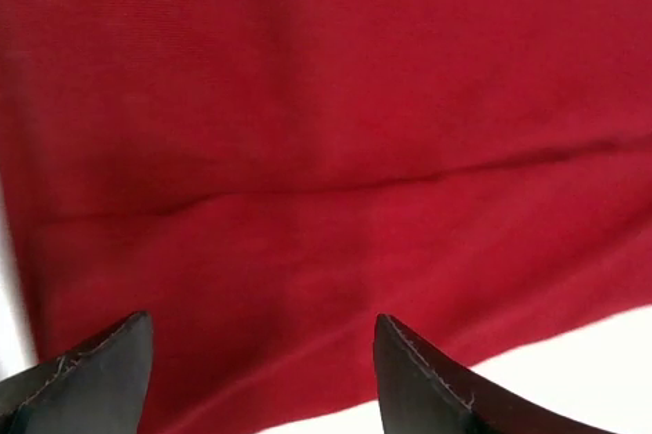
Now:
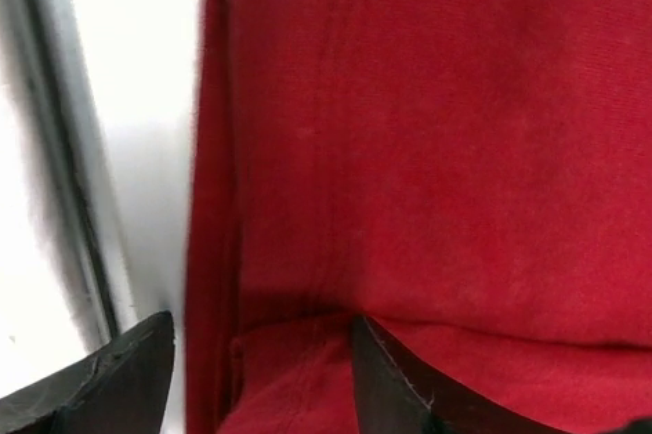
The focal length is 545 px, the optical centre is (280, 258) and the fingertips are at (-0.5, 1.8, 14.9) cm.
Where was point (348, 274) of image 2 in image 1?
[124, 155]
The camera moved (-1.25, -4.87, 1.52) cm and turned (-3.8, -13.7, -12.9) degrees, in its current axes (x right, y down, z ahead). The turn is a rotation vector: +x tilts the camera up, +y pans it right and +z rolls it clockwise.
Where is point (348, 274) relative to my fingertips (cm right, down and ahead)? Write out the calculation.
Same point in image 1: (124, 155)
Lens distortion: small
Without the rotation = (124, 155) rotated by (3.8, 13.7, 12.9) degrees = (286, 104)
Shift in y = 104 - 274 = -170 px
Pixels from centre = 104 - 258 = -154 px
Depth = (focal length × move down - pixels from centre × move ahead) / shift = (545 × (-4.87) - (-154) × 1.52) / (-170) = (-2654.15 - (-234.08)) / (-170) = -2420.07 / (-170) = 14.2 cm
Right of the camera = (x - centre x) × depth / focal length = (348 - 280) × 14.2 / 545 = 1.8 cm
Down from the camera = (y - centre y) × depth / focal length = (274 - 258) × 14.2 / 545 = 0.4 cm
Offset = (right, down, depth) - fingertips = (1.8, 0.4, 14.2) - (-0.5, 1.8, 14.9) = (2.3, -1.4, -0.7) cm
Is that point where the fingertips would close? maybe
